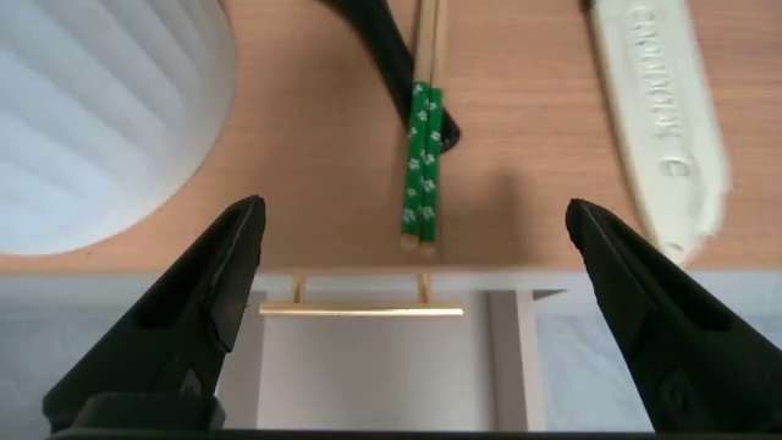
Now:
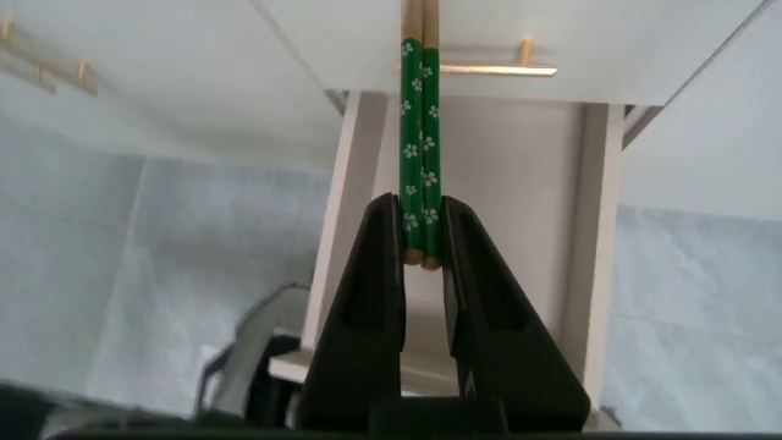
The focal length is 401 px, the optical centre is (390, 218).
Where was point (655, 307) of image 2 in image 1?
[586, 421]
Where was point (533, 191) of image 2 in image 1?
[451, 358]
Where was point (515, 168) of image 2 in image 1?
[428, 336]
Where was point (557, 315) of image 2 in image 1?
out of view
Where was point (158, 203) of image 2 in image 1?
out of view
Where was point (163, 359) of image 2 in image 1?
out of view
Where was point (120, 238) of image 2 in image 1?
out of view
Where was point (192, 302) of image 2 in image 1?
out of view
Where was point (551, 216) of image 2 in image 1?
[476, 387]
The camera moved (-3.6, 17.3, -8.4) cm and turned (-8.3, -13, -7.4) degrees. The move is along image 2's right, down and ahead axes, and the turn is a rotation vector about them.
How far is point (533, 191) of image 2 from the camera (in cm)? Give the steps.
In image 1: (451, 358)
Lens distortion: small
Corrected for the turn = (451, 358) rotated by (8.3, 13, 7.4) degrees = (529, 314)
Parallax in y = 314 - 191 = 123 px
Pixels from centre = 314 - 218 = 96 px
Depth = (focal length * move down - pixels from centre * move ahead) / parallax = (401 * 17.3 - 96 * (-8.4)) / 123 = (6937.3 - (-806.4)) / 123 = 7743.7 / 123 = 63.0 cm
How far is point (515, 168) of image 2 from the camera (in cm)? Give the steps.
In image 1: (428, 336)
Lens distortion: small
Corrected for the turn = (428, 336) rotated by (8.3, 13, 7.4) degrees = (508, 289)
Parallax in y = 289 - 168 = 121 px
Pixels from centre = 289 - 218 = 71 px
Depth = (focal length * move down - pixels from centre * move ahead) / parallax = (401 * 17.3 - 71 * (-8.4)) / 121 = (6937.3 - (-596.4)) / 121 = 7533.7 / 121 = 62.3 cm
